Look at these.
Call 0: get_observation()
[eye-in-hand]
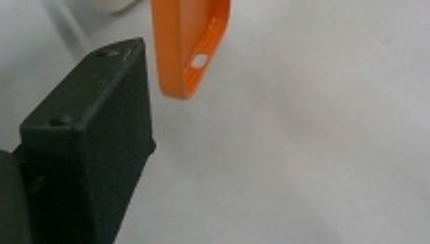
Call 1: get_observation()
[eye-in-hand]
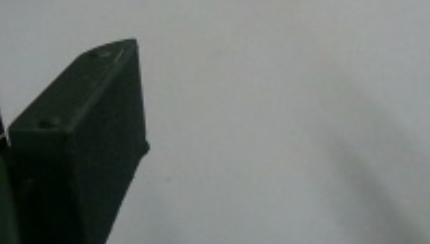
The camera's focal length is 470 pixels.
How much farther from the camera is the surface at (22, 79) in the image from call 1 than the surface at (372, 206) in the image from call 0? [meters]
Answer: 0.054 m.
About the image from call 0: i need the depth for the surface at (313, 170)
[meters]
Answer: Approximately 0.224 m.
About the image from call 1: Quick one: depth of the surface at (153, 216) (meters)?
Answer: Approximately 0.182 m.
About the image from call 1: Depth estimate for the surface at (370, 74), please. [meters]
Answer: Approximately 0.177 m.
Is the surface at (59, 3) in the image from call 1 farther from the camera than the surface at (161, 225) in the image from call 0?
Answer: Yes.
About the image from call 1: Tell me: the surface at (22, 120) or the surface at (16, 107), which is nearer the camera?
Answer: The surface at (22, 120).
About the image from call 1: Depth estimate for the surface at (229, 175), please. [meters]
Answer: Approximately 0.178 m.
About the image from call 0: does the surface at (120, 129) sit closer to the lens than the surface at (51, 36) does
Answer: Yes.
